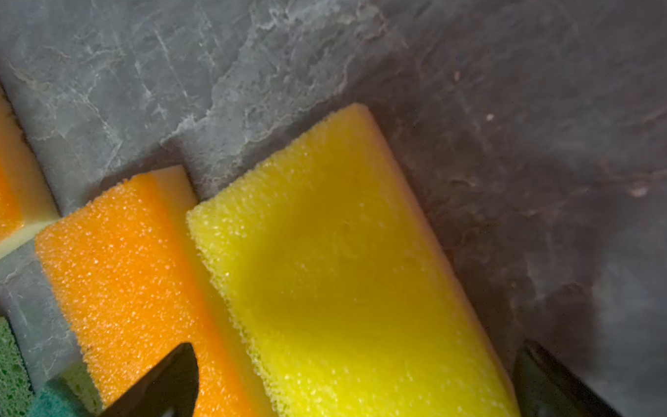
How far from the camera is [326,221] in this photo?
0.308 feet

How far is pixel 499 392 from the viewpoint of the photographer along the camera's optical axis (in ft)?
0.294

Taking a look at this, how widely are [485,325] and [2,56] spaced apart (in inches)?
8.98

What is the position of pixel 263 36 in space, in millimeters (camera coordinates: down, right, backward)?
(-54, -23, -108)

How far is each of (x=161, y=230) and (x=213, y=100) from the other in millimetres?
46

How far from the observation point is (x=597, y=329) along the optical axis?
0.093 metres

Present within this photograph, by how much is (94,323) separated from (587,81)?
0.187 m

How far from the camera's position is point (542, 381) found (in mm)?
83

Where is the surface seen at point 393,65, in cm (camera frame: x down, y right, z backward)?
(-4.0, 1.8, -9.5)

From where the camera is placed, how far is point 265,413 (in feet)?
0.430

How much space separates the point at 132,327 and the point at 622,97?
0.570ft

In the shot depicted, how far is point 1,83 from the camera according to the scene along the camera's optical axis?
0.522ft

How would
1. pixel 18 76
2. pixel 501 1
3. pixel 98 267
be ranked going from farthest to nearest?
pixel 18 76, pixel 98 267, pixel 501 1

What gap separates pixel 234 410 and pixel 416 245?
90 millimetres

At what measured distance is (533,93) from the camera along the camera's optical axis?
0.084m

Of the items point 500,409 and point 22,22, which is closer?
point 500,409

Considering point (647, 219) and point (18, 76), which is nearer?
point (647, 219)

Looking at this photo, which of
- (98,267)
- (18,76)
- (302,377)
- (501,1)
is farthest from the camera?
(18,76)

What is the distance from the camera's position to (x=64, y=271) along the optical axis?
14.0 centimetres

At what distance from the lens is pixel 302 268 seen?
0.099 meters

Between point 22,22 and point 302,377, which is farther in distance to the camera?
point 22,22

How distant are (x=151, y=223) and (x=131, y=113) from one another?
0.048 metres

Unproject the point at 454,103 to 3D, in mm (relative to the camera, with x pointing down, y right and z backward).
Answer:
(-29, 35, -92)
